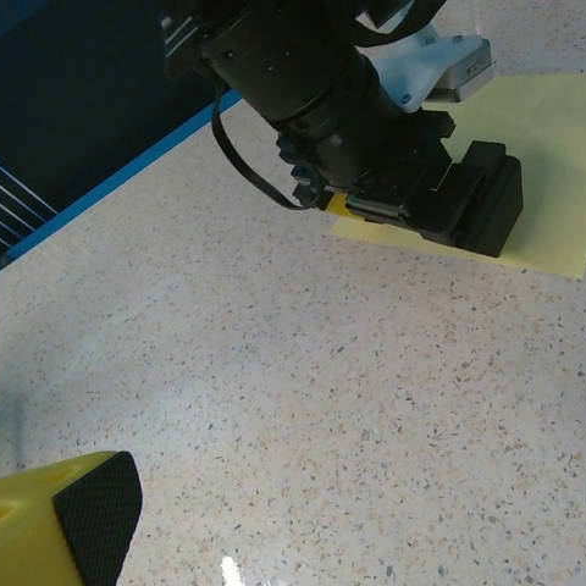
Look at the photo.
[request] Give the along-axis distance from the fingertip plane to the yellow paper sheet near column 567, row 125. Use a full sentence.
[reply] The forward offset of the yellow paper sheet near column 567, row 125 from the gripper's fingertips along the gripper's pointing direction is 0.316 m.
[request] vertical offset of the yellow paper sheet near column 567, row 125 from the tool axis in the gripper's own frame? Use a full sentence.
[reply] In the gripper frame, the vertical correction needed to align with the yellow paper sheet near column 567, row 125 is 0.030 m up.
[request] The yellow paper sheet near column 567, row 125 right of the gripper?
[reply] Yes.
